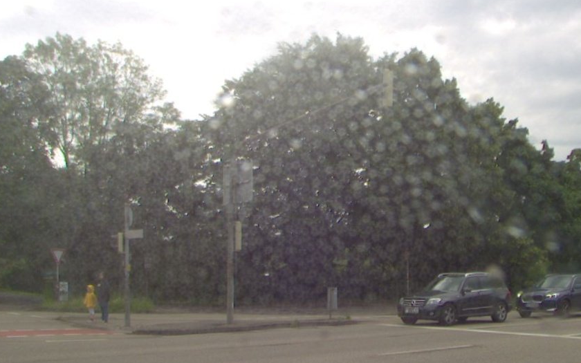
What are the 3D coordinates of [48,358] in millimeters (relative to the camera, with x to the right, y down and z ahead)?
(-4472, 3141, 12340)

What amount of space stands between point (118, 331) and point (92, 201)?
17.0 metres

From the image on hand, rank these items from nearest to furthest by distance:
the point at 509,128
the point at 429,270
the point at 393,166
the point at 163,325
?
the point at 163,325 < the point at 393,166 < the point at 429,270 < the point at 509,128

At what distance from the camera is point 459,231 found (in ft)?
121

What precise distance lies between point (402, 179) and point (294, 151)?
24.4 ft

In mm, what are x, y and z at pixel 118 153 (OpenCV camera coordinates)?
(-9208, -1379, 37098)

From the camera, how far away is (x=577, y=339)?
16384 millimetres

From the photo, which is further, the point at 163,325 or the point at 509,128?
the point at 509,128

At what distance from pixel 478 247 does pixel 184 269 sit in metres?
19.1

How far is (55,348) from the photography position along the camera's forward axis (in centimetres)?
1412

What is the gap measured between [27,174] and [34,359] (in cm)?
2659

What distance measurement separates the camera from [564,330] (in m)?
19.2

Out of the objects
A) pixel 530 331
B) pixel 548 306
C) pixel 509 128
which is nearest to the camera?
pixel 530 331

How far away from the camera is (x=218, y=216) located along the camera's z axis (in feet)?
115

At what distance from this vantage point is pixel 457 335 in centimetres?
1764

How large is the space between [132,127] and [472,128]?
18.9 meters

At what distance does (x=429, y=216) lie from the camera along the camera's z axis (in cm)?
3884

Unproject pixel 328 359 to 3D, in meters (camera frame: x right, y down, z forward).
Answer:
(0.69, 3.13, 12.16)

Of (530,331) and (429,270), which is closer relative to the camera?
(530,331)

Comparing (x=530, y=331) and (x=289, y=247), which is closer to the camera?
(x=530, y=331)

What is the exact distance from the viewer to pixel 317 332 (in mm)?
19146

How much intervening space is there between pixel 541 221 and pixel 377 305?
497 inches

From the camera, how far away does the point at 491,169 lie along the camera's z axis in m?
40.3
